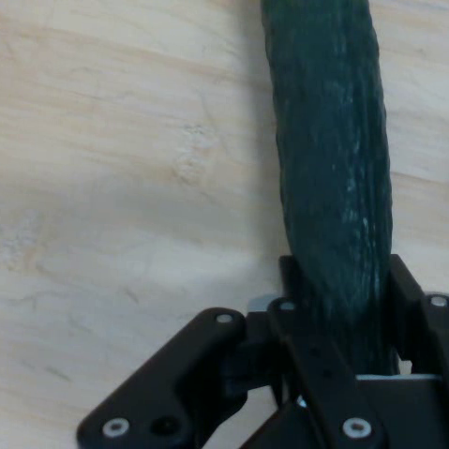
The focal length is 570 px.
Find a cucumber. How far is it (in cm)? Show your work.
Position in the image: (333, 187)
Endpoints: (280, 191), (390, 179)
Size in the image = √((390 − 280)² + (191 − 179)²) = 111 px
True size ≈ 3.6 cm
Depth = focal length × true size ÷ size in the image = 570 × 3.6 ÷ 111 = 18.5 cm
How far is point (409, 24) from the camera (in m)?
0.232
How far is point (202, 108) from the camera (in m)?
0.225
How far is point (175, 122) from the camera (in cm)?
22.4
